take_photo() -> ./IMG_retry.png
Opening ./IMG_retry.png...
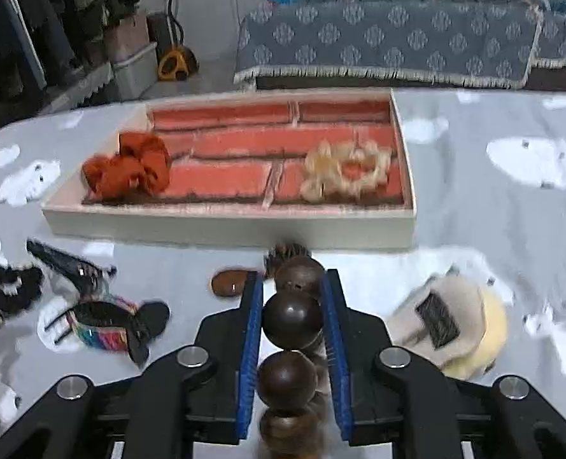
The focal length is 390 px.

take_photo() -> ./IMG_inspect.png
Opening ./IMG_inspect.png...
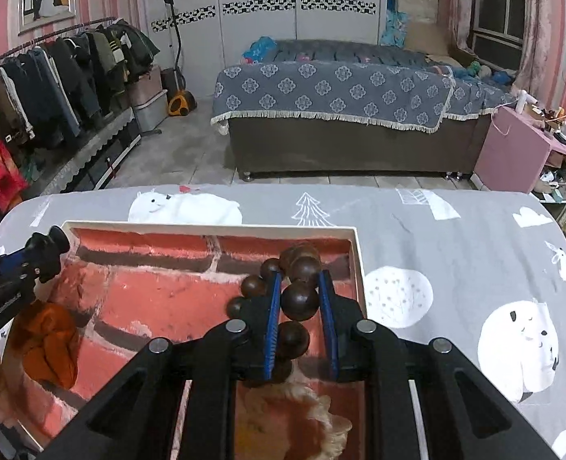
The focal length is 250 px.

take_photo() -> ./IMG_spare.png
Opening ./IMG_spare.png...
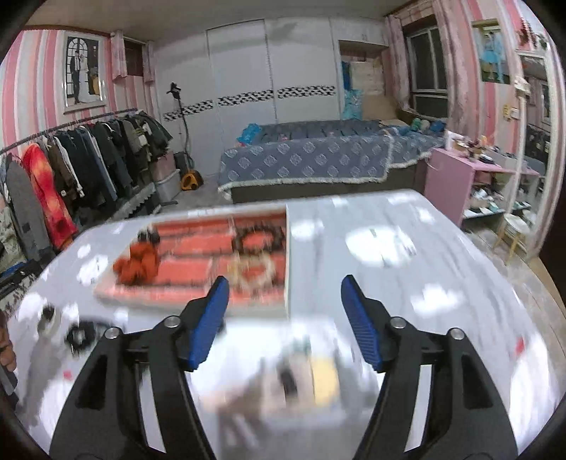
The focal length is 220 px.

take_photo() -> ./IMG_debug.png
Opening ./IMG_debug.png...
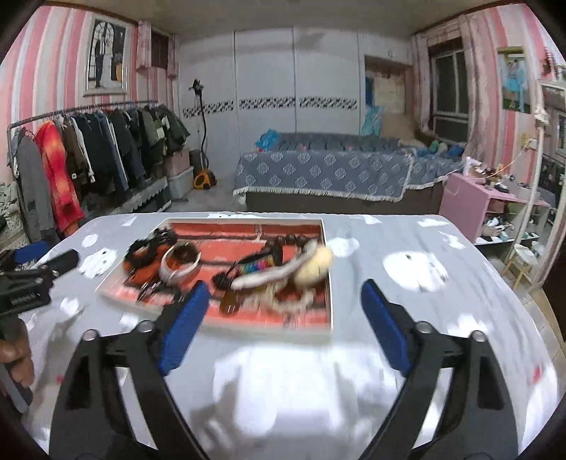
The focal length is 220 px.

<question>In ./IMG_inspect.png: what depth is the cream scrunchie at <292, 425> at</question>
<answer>The camera is 118 millimetres from the cream scrunchie at <292, 425>.</answer>
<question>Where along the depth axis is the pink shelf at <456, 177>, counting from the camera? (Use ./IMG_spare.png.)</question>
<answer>Somewhere near 1165 millimetres.</answer>
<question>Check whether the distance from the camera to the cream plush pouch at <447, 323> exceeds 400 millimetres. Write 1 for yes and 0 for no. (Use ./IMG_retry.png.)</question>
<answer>0</answer>
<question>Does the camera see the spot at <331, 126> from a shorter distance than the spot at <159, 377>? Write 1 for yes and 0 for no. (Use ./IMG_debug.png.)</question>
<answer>0</answer>
